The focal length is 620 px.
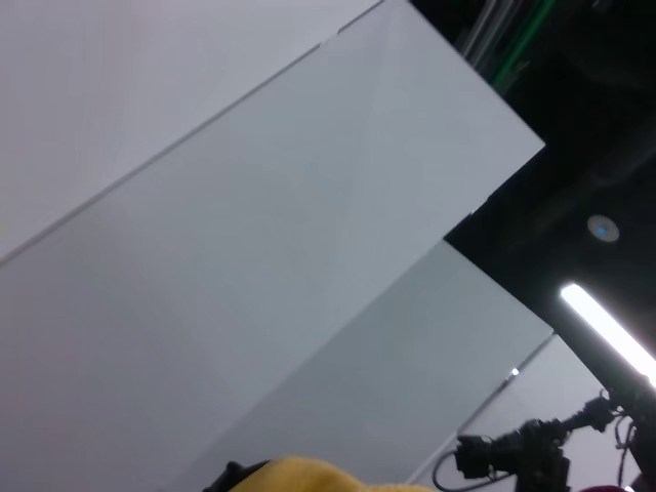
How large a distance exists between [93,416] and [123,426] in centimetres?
4.1

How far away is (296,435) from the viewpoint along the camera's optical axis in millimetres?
1447

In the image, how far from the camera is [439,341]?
1591mm

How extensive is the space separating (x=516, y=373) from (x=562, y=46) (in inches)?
69.30

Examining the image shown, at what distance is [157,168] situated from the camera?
94.7cm

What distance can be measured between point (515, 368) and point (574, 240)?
2.41 metres

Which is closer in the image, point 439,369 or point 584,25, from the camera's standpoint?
point 439,369

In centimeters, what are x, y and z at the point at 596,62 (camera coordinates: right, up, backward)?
(115.9, 79.5, -266.2)

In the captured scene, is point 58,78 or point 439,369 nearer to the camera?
point 58,78

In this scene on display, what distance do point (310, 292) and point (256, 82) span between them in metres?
0.35

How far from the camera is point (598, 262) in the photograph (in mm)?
3709

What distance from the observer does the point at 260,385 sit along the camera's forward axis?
90.7 centimetres

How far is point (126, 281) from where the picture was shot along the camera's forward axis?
0.90 metres

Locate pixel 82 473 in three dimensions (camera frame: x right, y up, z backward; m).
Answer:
(-0.314, -0.294, -0.828)

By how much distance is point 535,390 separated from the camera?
156.9cm

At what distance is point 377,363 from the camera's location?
1542 millimetres

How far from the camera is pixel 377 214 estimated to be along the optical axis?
1.01 metres

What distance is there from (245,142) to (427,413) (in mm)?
860

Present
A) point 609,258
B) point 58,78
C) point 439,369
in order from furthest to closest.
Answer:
1. point 609,258
2. point 439,369
3. point 58,78

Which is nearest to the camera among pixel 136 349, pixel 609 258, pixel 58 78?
pixel 58 78

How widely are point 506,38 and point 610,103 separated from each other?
574mm

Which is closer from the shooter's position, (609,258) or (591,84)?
(591,84)

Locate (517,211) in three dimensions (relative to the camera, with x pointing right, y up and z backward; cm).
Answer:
(119.0, 23.3, -381.3)
